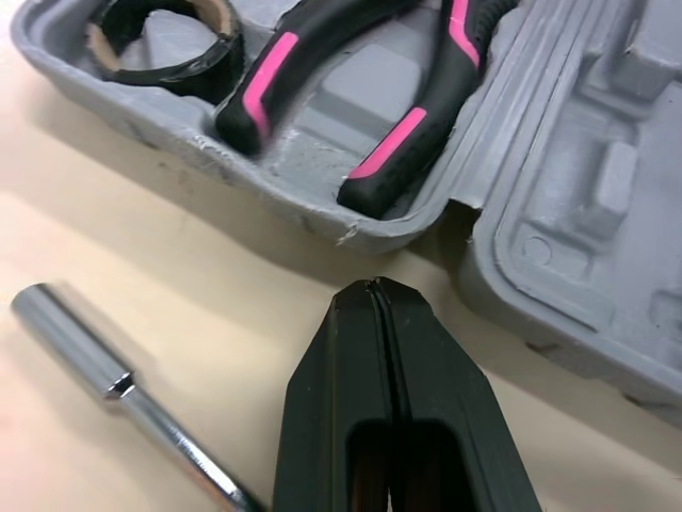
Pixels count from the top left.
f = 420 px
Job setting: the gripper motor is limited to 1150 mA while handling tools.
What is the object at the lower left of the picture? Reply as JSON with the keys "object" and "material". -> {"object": "rod-shaped tool with a thicker end", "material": "metal"}
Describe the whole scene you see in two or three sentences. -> An open grey plastic case lies on a pale surface, holding a roll of black tape and a tool with black and pink handles. A shiny metal rod with a thicker end lies outside the case on the left. The dark jaws of the gripper reach in from the bottom of the view.
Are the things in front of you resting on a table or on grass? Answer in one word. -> Table
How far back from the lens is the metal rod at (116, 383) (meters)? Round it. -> 0.09
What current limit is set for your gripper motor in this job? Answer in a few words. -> 1150 mA
